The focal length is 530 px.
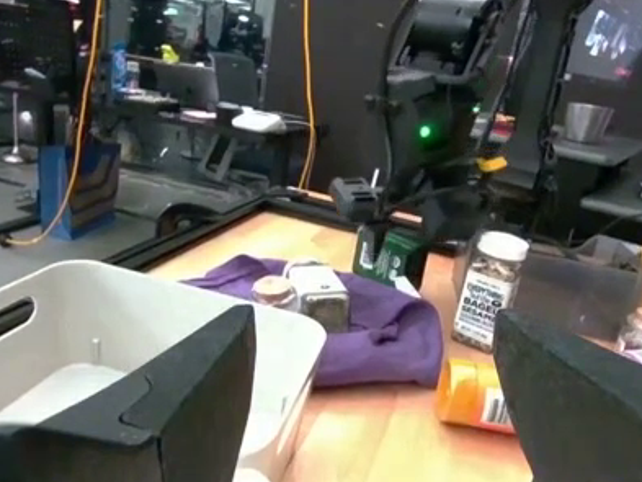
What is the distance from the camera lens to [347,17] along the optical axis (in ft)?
8.753

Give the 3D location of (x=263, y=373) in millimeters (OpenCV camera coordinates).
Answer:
(-40, 92, 367)

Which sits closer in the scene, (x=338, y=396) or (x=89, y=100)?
(x=338, y=396)

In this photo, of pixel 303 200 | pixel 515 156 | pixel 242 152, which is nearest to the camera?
pixel 515 156

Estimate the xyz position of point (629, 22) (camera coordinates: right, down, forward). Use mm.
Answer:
(684, -486, 1170)

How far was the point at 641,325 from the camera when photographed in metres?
0.497

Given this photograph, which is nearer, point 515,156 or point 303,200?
point 515,156

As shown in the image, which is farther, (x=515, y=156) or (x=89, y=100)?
(x=89, y=100)

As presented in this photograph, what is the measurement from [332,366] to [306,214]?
42.6cm

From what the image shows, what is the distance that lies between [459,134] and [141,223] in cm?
291.1

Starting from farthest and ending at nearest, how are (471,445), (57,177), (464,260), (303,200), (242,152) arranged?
1. (242,152)
2. (57,177)
3. (303,200)
4. (464,260)
5. (471,445)

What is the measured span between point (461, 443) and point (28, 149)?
4.243 metres

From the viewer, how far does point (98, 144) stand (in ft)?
9.351

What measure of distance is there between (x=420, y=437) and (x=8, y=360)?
0.279 meters

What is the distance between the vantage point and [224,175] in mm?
3047

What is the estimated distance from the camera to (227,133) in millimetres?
2128

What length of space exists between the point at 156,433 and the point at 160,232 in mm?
634

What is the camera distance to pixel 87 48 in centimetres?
218.7

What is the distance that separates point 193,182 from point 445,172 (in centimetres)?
353.6

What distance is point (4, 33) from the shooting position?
2183mm

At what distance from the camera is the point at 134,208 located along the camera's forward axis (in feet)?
10.959

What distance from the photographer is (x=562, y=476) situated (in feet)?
0.265

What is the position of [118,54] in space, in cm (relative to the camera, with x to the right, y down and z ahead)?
(-105.4, -96.9, 273.0)
